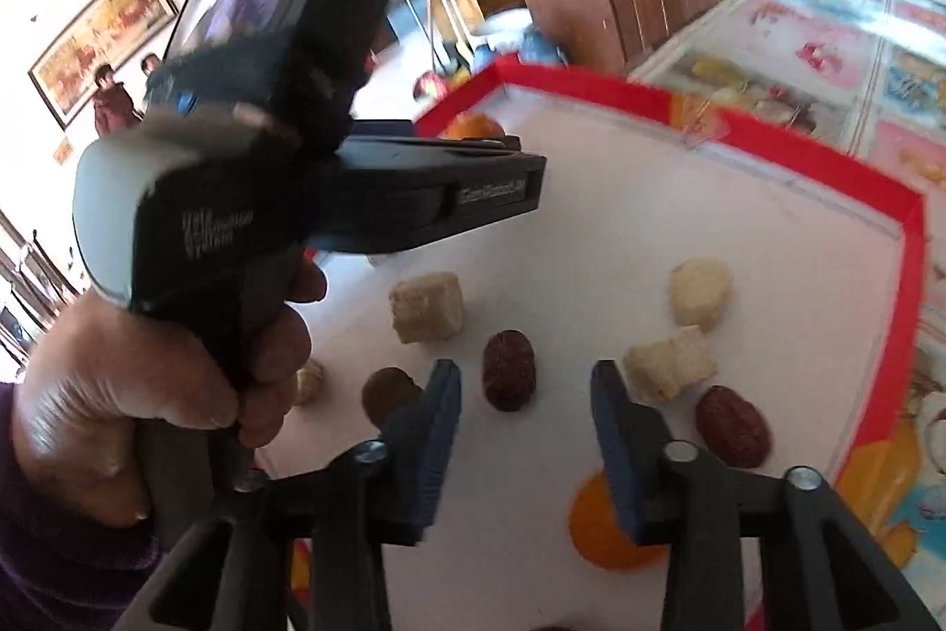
[INFO] the brown round fruit at pixel column 508, row 353 aperture needed: 18 mm
[INFO] the brown round fruit at pixel column 508, row 353 observed depth: 142 mm
[INFO] viewer distance to the small dark-brown wrinkled fruit at pixel column 735, row 431: 109 mm
[INFO] length (the brown round fruit at pixel column 508, row 353): 28 mm
